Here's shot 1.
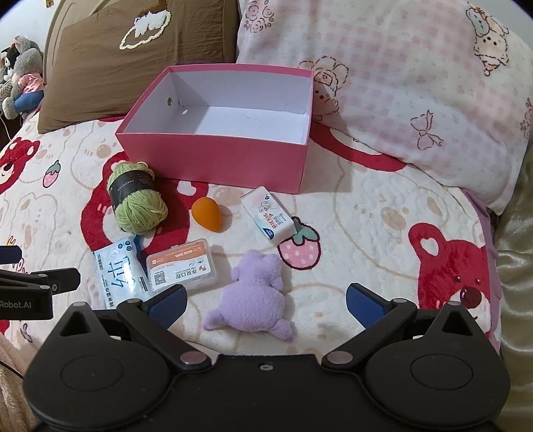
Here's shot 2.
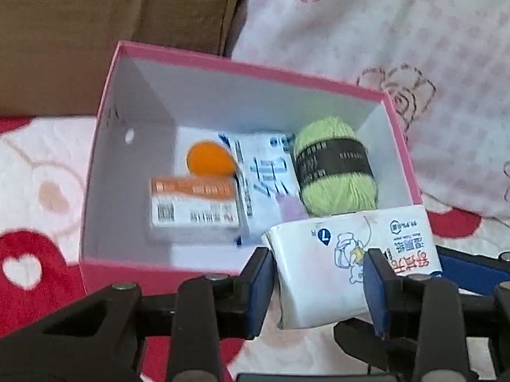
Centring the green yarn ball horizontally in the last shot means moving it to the left.
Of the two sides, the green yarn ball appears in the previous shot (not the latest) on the left.
